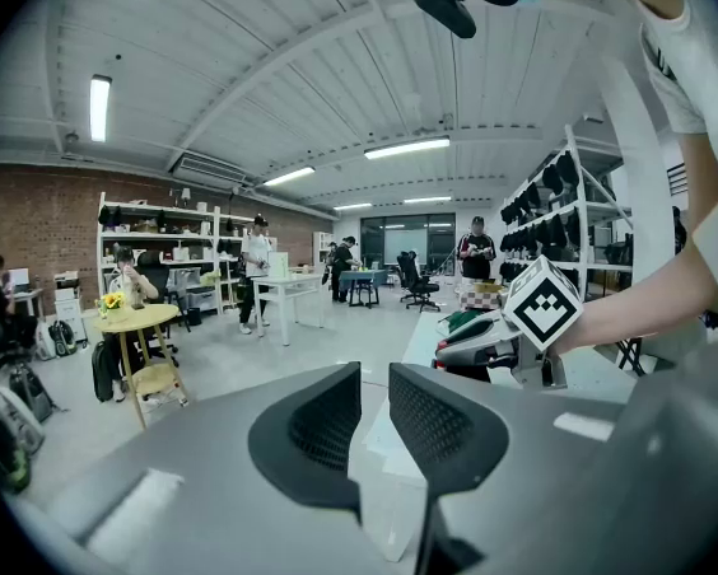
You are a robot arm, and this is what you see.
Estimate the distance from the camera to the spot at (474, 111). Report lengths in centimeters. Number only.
152
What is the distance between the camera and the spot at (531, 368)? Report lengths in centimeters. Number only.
17
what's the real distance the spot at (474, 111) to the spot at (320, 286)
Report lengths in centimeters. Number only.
308
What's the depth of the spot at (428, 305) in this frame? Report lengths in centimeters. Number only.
366
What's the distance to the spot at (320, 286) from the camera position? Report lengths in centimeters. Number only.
273
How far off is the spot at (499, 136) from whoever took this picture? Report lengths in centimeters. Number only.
169
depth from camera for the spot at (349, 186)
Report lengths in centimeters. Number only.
427
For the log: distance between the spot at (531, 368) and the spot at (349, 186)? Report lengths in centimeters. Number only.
484
